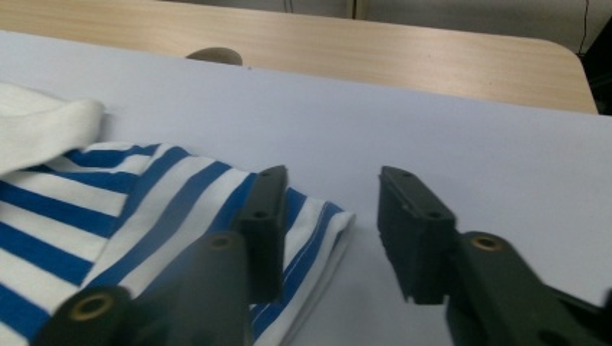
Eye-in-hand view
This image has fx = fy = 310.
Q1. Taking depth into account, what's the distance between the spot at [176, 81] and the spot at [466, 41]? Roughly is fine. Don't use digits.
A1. Twenty centimetres

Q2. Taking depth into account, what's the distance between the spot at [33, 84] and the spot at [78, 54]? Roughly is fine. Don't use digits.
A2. Three centimetres

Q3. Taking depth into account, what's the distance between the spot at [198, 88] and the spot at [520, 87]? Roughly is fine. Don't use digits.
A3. Nineteen centimetres

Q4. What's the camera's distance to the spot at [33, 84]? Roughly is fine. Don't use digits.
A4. Nineteen centimetres

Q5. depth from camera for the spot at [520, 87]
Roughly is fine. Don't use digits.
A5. Nineteen centimetres

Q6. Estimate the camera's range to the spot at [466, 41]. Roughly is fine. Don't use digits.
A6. Twenty-two centimetres

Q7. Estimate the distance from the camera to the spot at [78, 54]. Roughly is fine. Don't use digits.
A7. Twenty-one centimetres

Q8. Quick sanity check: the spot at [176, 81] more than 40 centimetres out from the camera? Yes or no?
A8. No

